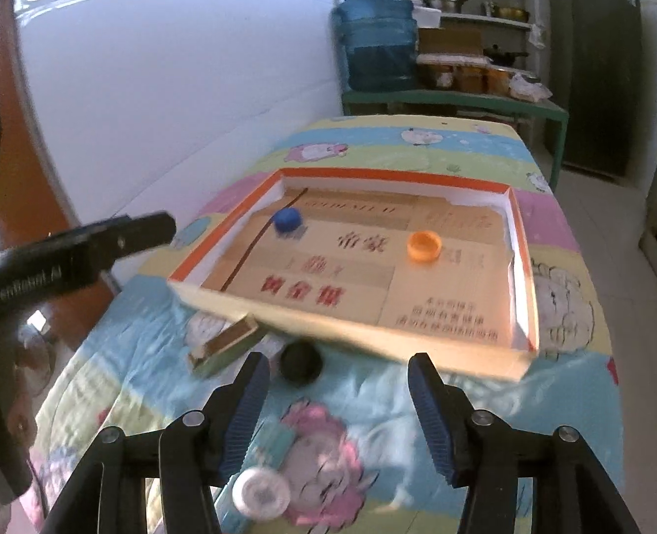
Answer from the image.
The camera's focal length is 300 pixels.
### What's the range from the camera to the surface at (353, 248)?
[A] 2.9 inches [B] 11.2 inches [C] 5.6 inches [D] 22.1 inches
B

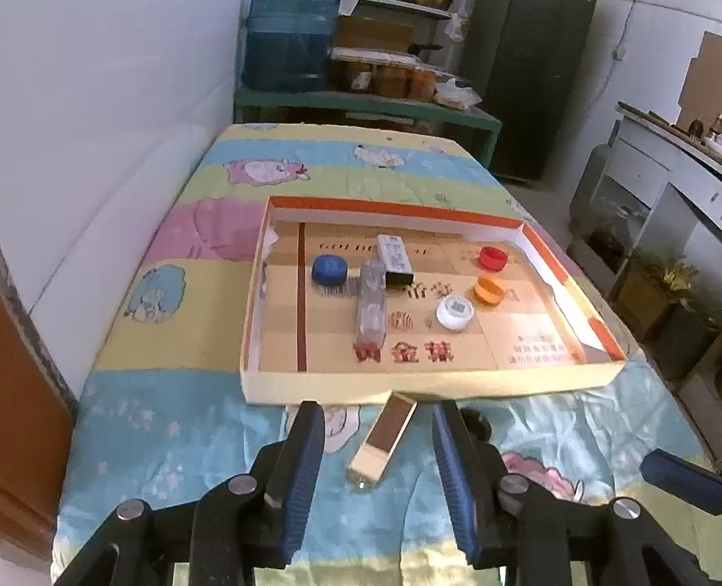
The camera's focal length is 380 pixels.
### What's the range from the camera to the surface at (642, 328)?
[A] 83.6 inches [B] 44.5 inches [C] 295.1 inches [D] 157.1 inches
B

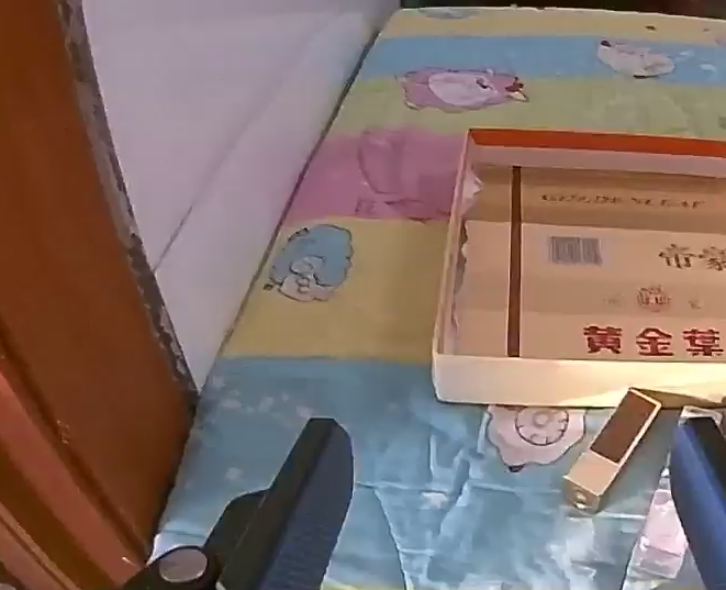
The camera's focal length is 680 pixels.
### What's the range from the camera to the surface at (109, 297)?
[A] 17.9 inches [B] 10.4 inches
B

